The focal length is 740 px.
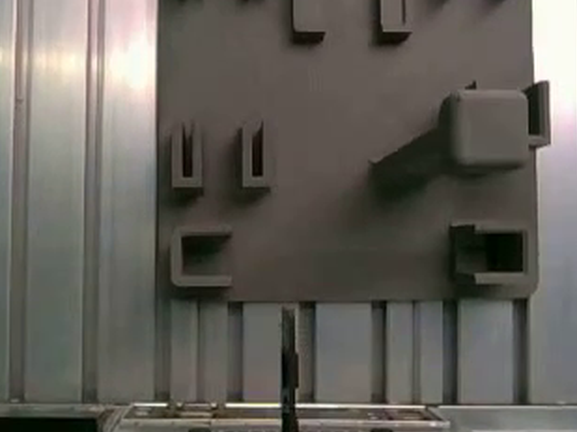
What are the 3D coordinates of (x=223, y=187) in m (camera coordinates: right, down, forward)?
(-0.036, -0.015, 0.403)

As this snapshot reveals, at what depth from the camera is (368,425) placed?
347 millimetres

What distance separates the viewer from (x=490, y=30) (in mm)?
421

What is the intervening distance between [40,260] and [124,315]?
0.055 meters

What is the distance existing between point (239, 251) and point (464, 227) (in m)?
0.120

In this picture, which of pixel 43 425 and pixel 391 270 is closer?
pixel 43 425

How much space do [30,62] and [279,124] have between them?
0.142m

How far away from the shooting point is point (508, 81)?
1.378ft

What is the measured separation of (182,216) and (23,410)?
0.423 ft

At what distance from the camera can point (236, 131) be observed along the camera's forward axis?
40.5cm

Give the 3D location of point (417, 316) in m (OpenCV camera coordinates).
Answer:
(0.071, 0.056, 0.413)

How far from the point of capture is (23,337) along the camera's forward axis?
0.393m

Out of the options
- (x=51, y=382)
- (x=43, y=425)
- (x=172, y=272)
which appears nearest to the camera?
(x=43, y=425)

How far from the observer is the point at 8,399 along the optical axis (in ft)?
1.278

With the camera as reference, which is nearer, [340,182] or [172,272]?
[172,272]

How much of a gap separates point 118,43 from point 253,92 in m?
0.080

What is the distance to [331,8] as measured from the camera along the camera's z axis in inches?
16.24

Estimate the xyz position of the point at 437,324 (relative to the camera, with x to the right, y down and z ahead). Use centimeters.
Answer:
(8.2, 6.0, 41.3)

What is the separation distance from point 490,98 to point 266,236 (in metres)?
0.165

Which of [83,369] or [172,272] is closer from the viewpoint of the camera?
[172,272]

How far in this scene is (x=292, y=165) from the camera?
40.7cm

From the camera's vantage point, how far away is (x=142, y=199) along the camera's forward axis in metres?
0.403

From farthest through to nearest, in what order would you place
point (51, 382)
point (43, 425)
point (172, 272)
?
point (51, 382), point (172, 272), point (43, 425)
